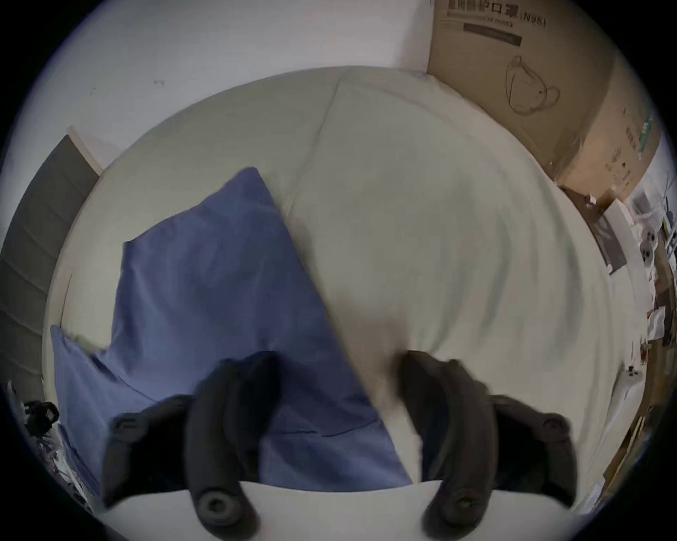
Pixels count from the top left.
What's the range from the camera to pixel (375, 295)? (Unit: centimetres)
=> The depth is 10.7 cm.
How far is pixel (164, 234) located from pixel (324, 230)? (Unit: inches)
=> About 6.3 in apart.
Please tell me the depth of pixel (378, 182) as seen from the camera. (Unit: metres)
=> It's about 0.144 m away.
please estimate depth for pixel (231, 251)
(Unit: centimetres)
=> Roughly 12.5 cm from the viewpoint.
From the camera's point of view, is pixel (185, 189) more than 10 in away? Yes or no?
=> no
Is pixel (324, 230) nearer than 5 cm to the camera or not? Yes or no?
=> no
